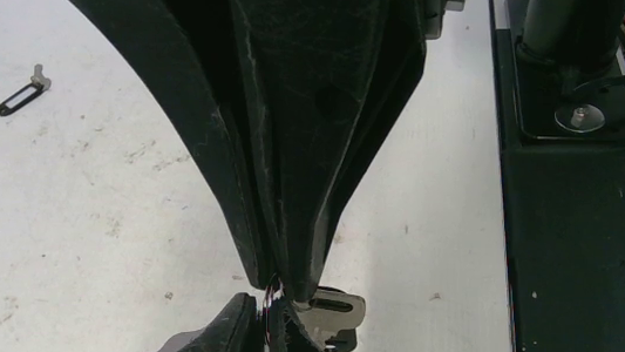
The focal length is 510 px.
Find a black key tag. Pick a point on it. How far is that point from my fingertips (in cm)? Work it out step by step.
Where the fingertips would meet: pixel (263, 304), depth ≈ 14.9 cm
Black key tag: pixel (36, 87), depth ≈ 47.9 cm
Ahead = object depth - fingertip depth = 47.9 - 14.9 = 33.0 cm
Right of the fingertips ≈ -22.7 cm
Down from the fingertips ≈ -16.8 cm
Straight-line distance = √(ahead² + right² + down²) = √(33.0² + (-22.7)² + (-16.8)²) = 43.4 cm
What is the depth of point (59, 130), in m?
0.434
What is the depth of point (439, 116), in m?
0.369
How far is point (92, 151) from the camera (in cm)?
40.8
